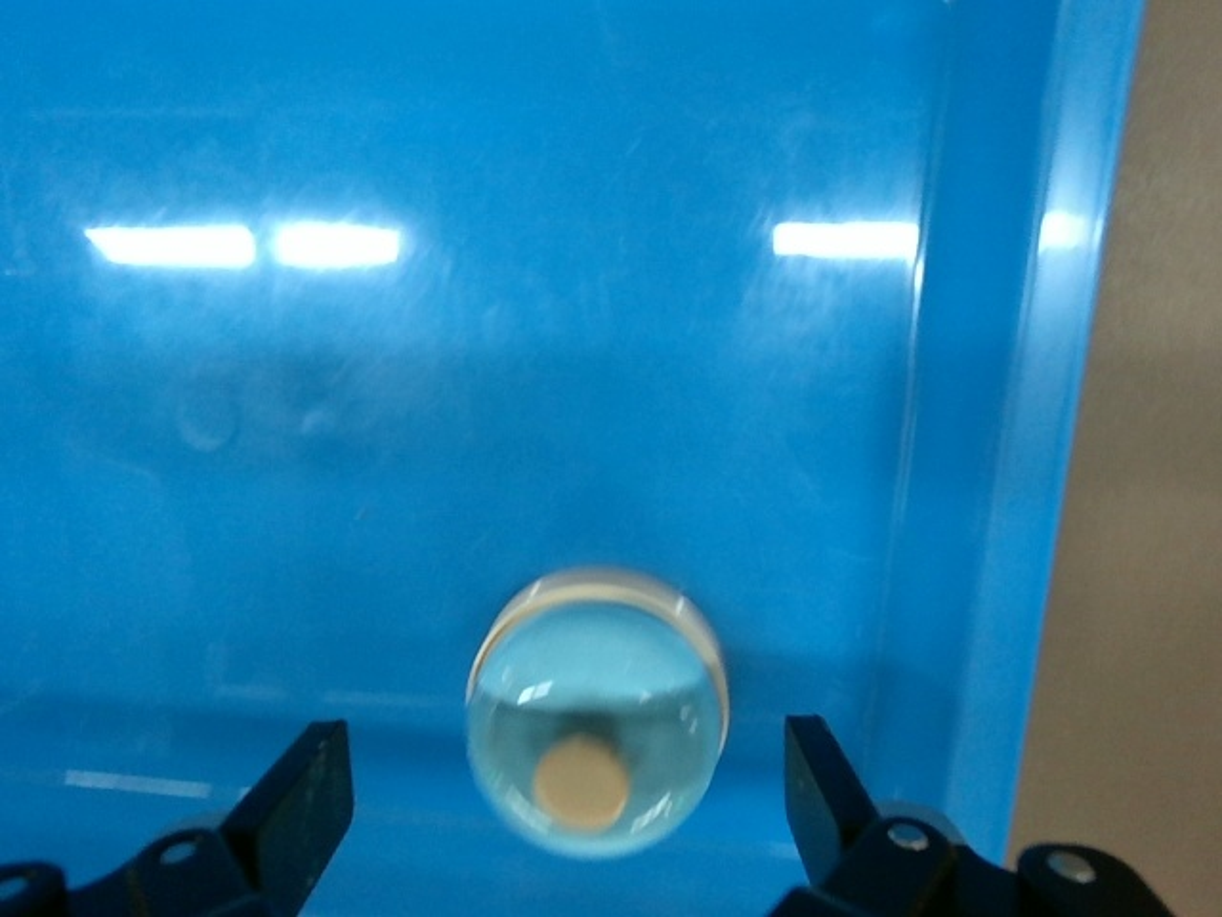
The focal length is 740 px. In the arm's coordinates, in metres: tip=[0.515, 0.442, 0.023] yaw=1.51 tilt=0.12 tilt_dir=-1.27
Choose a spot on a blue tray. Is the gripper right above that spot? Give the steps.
Blue tray: at (715, 310)
Spot straight below the gripper: (566, 730)
Gap right in the image ≈ 0.032 m
Gap up in the image ≈ 0.092 m
Image right, in the arm's axes = (cos(yaw), sin(yaw)) = (cos(1.51), sin(1.51)) = (0.061, 0.998)
Image up, in the arm's axes = (-sin(yaw), cos(yaw)) = (-0.998, 0.061)
Move = gap right · image right + gap up · image up = 0.032 · (0.061, 0.998) + 0.092 · (-0.998, 0.061) = (-0.090, 0.038) m
New position = tip + move = (0.515, 0.442) + (-0.090, 0.038) = (0.425, 0.480) m
Length of the move = √((-0.090)² + 0.038²) = 0.098 m
Lined up (within 0.02 m)? 0.098 ≥ 0.02, so no
